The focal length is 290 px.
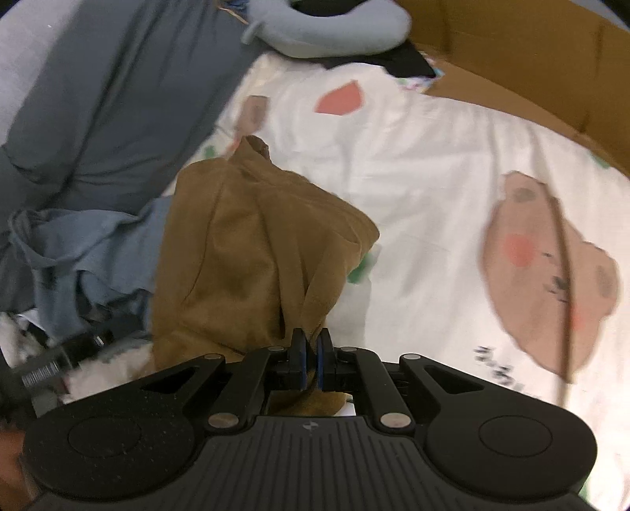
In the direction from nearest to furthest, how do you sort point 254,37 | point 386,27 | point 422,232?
1. point 422,232
2. point 386,27
3. point 254,37

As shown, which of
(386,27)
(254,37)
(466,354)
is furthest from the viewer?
(254,37)

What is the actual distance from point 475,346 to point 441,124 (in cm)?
30.6

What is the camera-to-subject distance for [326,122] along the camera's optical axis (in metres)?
0.40

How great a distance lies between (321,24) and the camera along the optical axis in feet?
1.19

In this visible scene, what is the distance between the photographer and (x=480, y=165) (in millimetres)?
309

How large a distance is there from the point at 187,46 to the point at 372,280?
1.738 feet

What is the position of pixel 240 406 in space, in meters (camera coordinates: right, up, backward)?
(-0.016, -0.033, -0.061)

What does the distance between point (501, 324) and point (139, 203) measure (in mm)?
648

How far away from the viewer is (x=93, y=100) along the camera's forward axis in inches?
14.30

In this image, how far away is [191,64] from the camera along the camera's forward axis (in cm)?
42.1

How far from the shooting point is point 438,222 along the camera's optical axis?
308 millimetres

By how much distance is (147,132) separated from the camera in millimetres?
464

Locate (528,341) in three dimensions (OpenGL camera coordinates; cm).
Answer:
(21.7, -7.6, -21.9)

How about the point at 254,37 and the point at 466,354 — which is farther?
the point at 254,37

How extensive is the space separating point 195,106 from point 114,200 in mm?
252

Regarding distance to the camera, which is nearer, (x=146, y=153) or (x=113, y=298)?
(x=113, y=298)

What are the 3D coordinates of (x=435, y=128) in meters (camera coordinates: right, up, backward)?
(0.181, 0.196, -0.356)

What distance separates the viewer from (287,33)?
379 millimetres

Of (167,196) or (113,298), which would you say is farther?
(167,196)

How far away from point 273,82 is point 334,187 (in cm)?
27.5

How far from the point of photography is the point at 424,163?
0.34 meters

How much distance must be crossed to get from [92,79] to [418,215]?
0.60 meters
